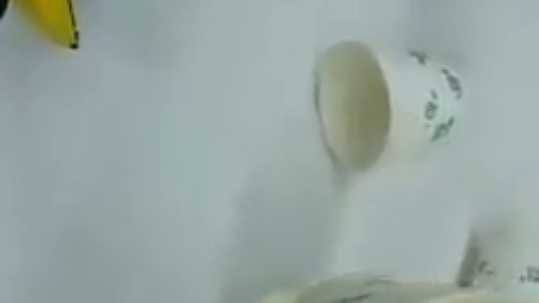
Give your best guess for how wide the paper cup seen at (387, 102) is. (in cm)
Around 5.6 cm across.

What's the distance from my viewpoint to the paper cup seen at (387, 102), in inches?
I'd say 9.9 in.

